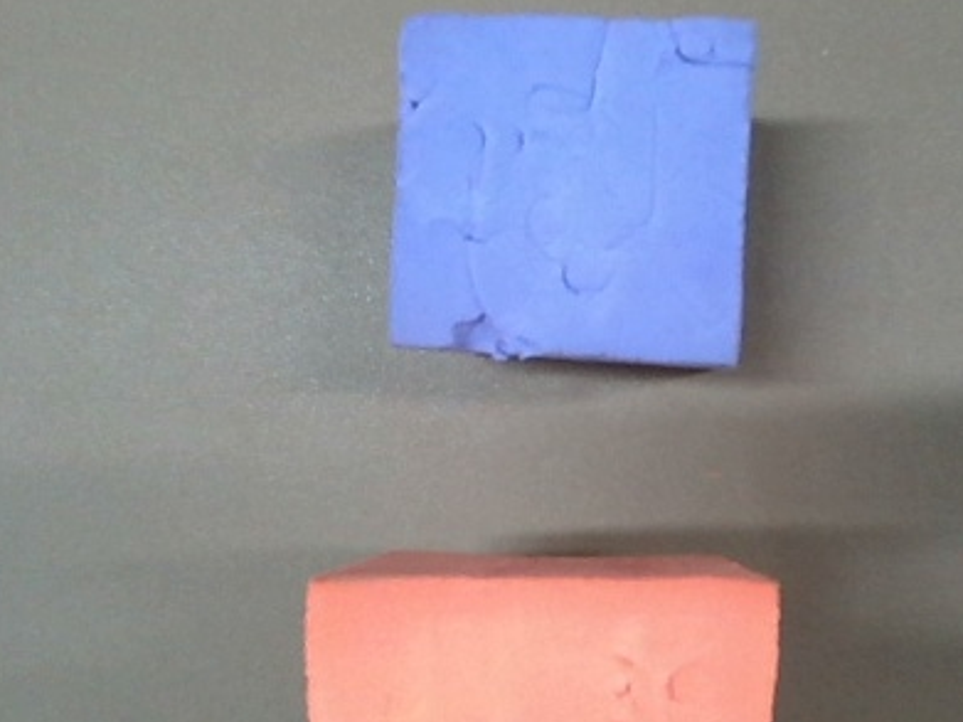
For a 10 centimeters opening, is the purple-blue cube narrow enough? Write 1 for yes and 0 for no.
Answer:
1
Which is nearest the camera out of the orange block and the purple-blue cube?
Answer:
The orange block is closer to the camera.
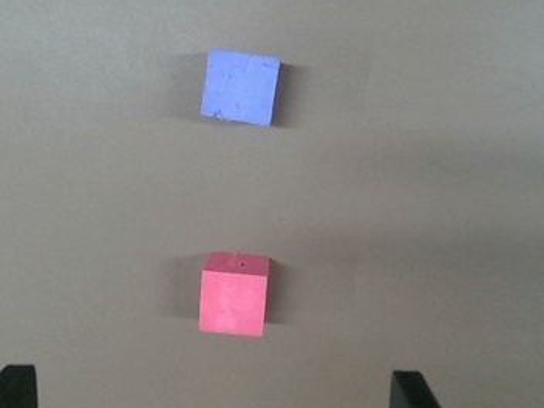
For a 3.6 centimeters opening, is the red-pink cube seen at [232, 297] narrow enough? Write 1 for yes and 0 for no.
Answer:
0
